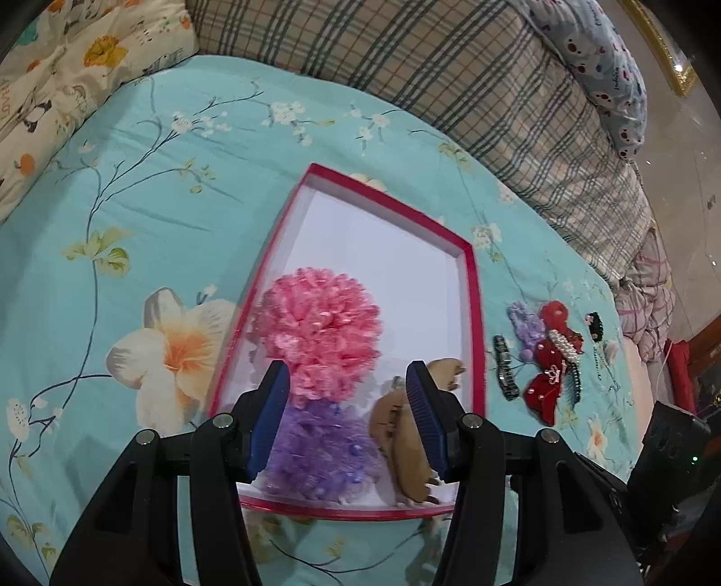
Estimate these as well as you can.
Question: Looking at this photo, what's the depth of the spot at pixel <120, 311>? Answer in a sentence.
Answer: The range from the camera to the spot at pixel <120, 311> is 14.8cm.

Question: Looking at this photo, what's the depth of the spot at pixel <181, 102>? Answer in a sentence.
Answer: The range from the camera to the spot at pixel <181, 102> is 23.2cm.

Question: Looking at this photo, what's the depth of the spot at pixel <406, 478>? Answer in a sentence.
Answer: The range from the camera to the spot at pixel <406, 478> is 15.4cm.

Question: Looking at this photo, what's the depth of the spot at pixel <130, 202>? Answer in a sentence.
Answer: The range from the camera to the spot at pixel <130, 202> is 18.1cm.

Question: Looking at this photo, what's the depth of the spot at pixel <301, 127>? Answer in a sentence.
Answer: The range from the camera to the spot at pixel <301, 127> is 28.9cm.

